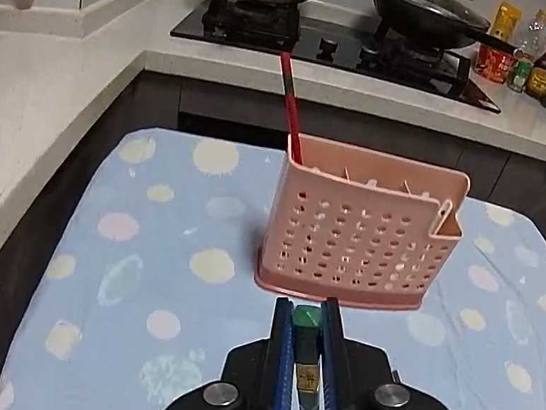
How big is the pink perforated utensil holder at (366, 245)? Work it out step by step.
True span ≈ 15.7 cm
Edge pixels: (345, 304), (382, 153)
Span in the image = √((382 - 345)² + (304 - 153)²) = 155 px
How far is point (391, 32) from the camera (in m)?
1.084
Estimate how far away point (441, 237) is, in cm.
40.0
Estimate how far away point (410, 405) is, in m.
0.071
